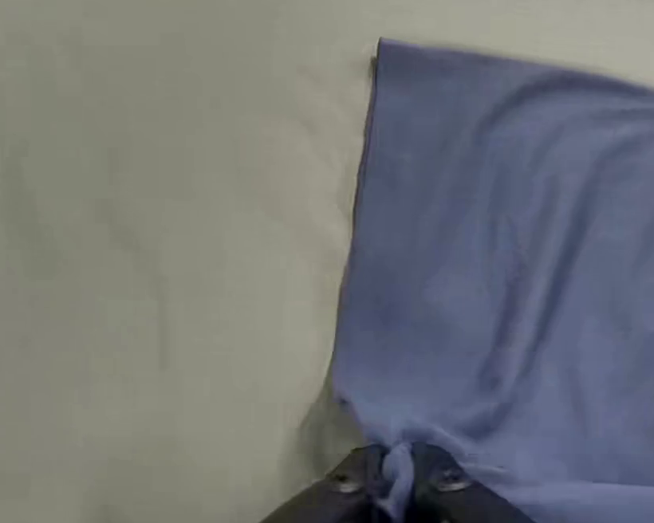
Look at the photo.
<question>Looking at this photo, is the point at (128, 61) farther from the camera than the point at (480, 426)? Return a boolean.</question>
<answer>True</answer>
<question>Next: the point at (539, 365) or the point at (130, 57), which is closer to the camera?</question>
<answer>The point at (539, 365)</answer>
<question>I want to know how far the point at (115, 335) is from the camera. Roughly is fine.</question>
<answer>Approx. 8 in</answer>
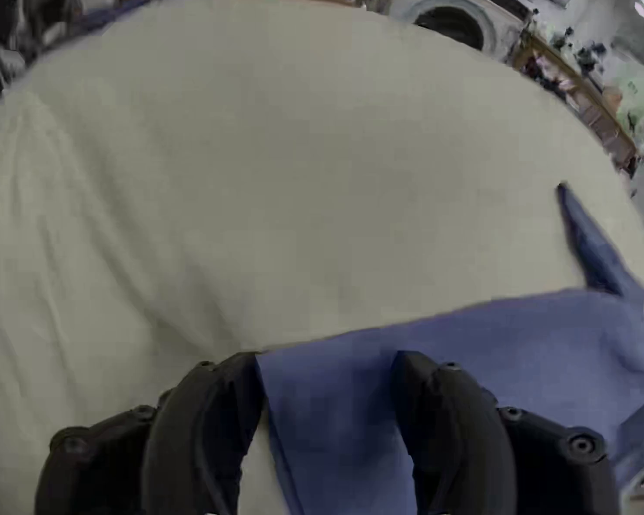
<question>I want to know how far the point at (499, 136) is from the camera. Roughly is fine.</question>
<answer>Approx. 8 in</answer>
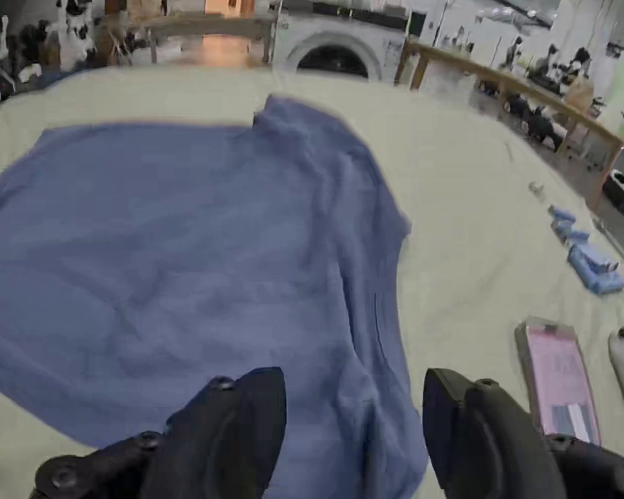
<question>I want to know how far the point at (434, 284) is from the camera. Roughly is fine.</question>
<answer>Approx. 10 in</answer>
